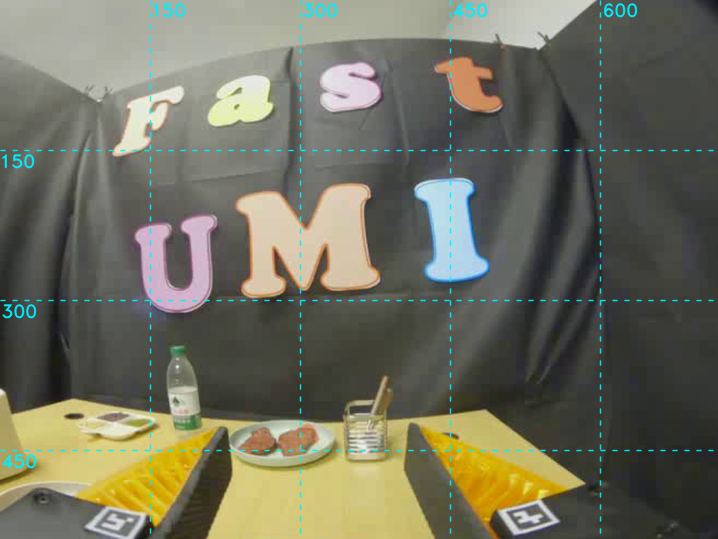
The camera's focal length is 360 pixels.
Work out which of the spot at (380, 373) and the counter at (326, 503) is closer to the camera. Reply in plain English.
Of the two, the spot at (380, 373) and the counter at (326, 503), the one nearest the camera is the counter at (326, 503).
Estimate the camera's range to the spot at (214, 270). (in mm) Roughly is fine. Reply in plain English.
The estimated depth of the spot at (214, 270) from the camera is 957 mm.
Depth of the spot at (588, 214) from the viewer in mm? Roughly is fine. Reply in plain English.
Relative to the camera, the spot at (588, 214) sits at a depth of 868 mm.
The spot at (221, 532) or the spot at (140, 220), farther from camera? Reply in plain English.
In this photo, of the spot at (221, 532) and the spot at (140, 220), the more distant one is the spot at (140, 220).
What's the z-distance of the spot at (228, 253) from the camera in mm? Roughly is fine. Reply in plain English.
The camera is separated from the spot at (228, 253) by 959 mm.
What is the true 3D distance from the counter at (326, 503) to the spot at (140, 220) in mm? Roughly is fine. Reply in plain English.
The counter at (326, 503) and the spot at (140, 220) are 1065 mm apart.
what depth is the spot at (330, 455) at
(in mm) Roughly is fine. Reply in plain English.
The distance from the camera to the spot at (330, 455) is 572 mm.
